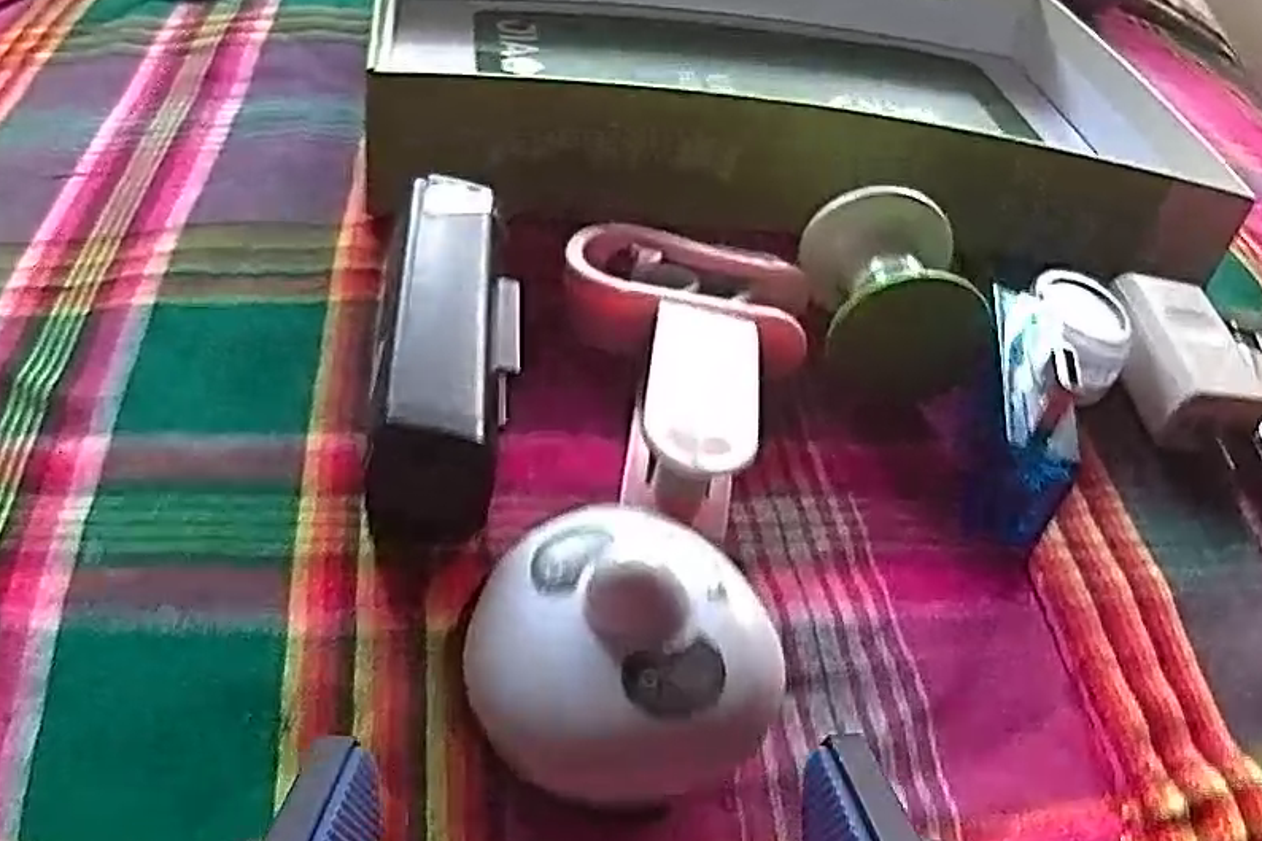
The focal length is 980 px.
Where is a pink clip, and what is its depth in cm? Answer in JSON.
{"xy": [762, 290], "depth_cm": 18.6}
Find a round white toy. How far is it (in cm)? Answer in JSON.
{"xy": [620, 649], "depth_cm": 12.2}
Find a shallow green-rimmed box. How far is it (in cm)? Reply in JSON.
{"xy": [620, 38], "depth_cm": 28.7}
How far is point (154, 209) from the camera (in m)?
0.206
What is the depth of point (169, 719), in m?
0.128
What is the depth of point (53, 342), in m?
0.175
